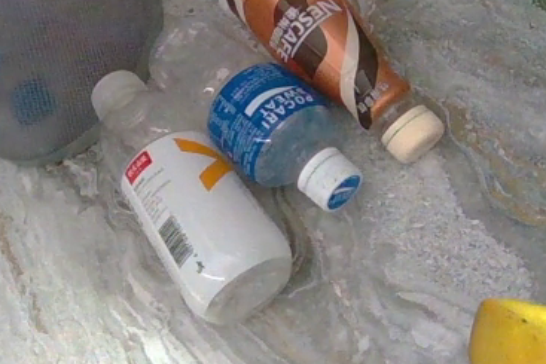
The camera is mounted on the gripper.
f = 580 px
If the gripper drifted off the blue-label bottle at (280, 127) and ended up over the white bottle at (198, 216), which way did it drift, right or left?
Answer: Left
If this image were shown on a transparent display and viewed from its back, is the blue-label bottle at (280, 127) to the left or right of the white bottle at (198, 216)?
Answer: Left
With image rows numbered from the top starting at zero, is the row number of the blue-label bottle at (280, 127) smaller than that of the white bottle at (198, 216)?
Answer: Yes
